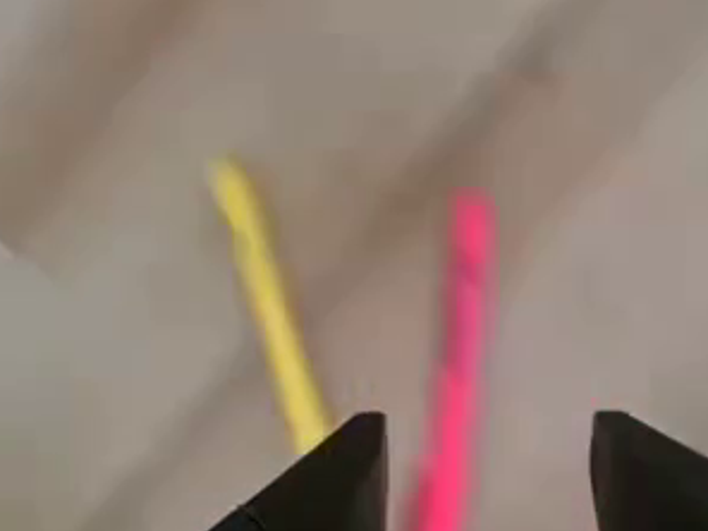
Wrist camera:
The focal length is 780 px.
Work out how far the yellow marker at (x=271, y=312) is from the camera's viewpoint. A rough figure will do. 0.21 m
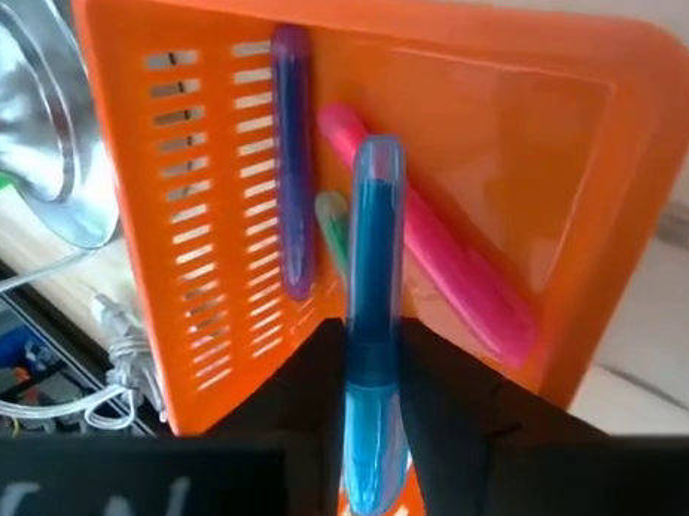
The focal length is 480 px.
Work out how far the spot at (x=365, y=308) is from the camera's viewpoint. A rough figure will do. 0.09 m
